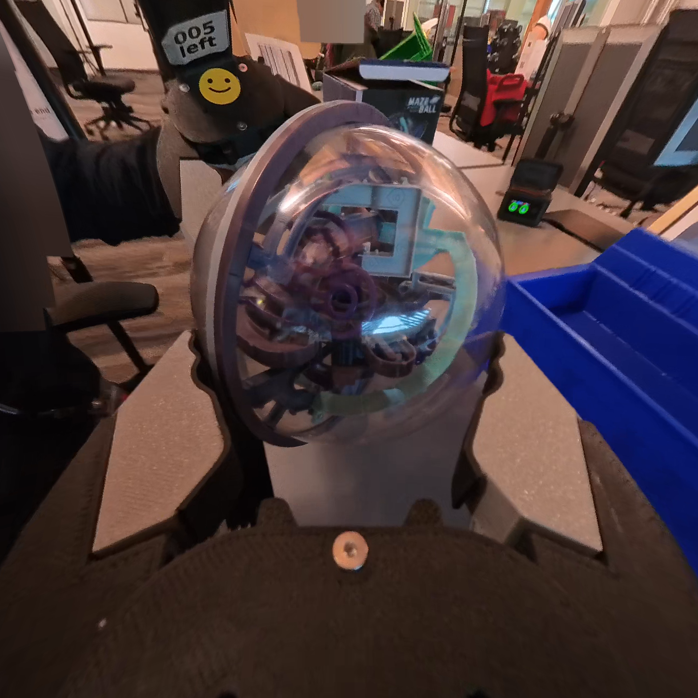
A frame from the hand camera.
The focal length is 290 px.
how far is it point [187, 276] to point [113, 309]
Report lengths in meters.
roughly 1.381 metres

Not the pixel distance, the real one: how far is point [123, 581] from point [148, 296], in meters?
roughly 0.490 metres

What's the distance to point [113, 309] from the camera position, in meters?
roughly 0.416 metres

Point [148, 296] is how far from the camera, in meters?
roughly 0.444 metres

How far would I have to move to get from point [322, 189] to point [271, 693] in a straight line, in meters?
roughly 0.121 metres

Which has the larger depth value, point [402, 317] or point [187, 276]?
point [187, 276]

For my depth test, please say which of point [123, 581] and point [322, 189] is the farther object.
point [322, 189]

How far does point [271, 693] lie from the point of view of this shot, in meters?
roughly 0.036 metres

